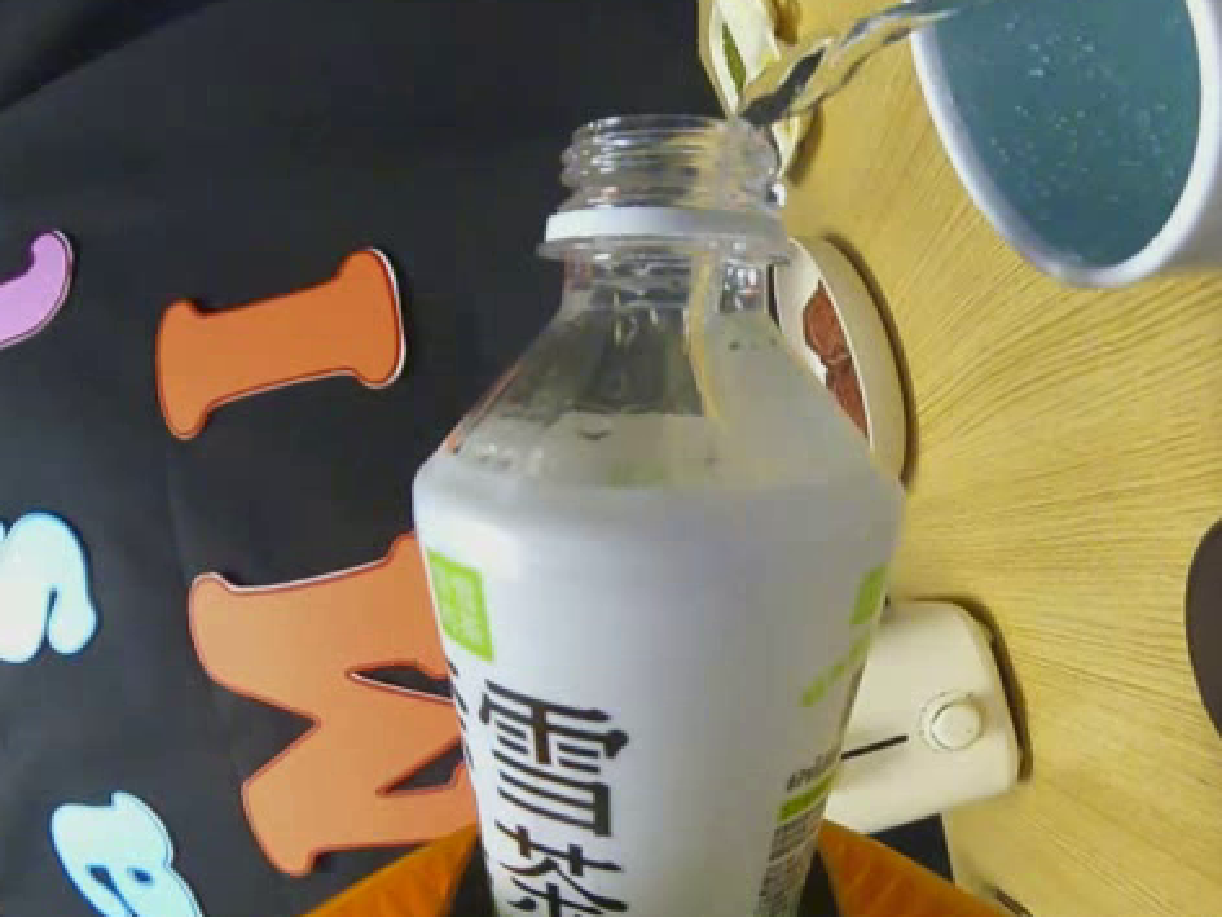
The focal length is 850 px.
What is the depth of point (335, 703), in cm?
75.1
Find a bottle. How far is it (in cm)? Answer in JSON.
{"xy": [651, 493], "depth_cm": 8.2}
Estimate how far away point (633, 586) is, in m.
0.08
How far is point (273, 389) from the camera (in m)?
0.80
